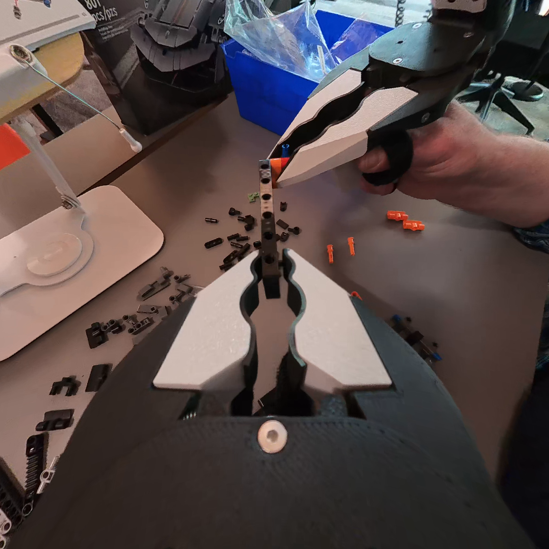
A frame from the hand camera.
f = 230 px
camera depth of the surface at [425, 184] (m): 0.22
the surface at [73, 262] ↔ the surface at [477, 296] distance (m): 0.48
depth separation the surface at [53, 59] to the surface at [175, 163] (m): 0.18
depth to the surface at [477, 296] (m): 0.27
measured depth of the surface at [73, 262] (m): 0.28
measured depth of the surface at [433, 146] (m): 0.17
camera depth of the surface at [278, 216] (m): 0.33
